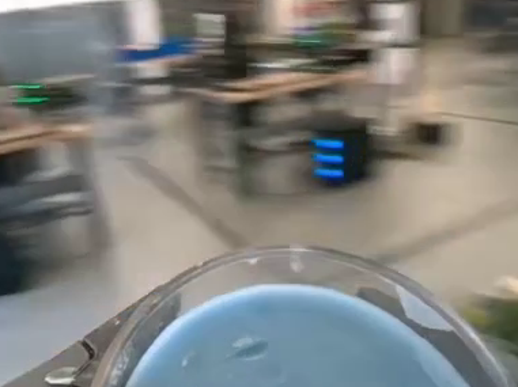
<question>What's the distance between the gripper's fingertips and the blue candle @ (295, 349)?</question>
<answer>Approximately 3.6 cm.</answer>
